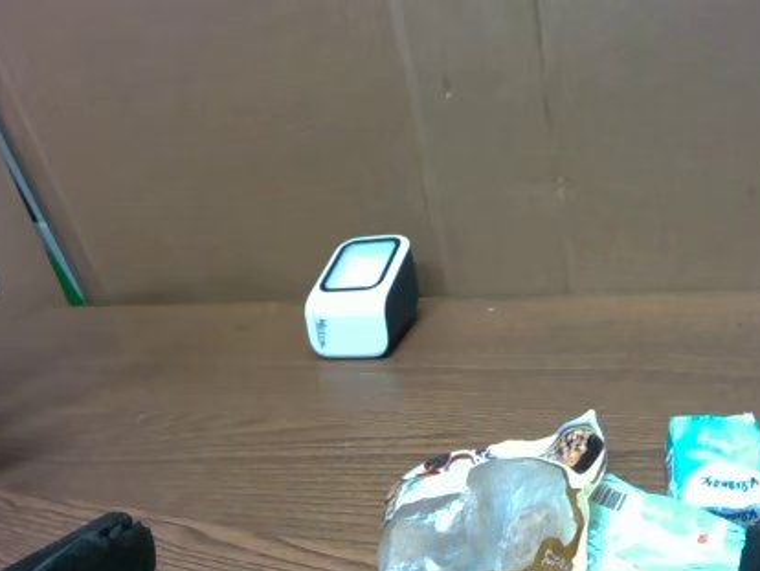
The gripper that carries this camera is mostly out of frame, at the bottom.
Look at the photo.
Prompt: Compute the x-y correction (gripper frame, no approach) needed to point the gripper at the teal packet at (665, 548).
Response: In the gripper's own frame, pointing the fingers straight at the teal packet at (665, 548) calls for a shift of 10.1 cm right and 14.7 cm down.

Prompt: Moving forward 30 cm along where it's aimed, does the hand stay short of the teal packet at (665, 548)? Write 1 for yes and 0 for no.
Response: 0

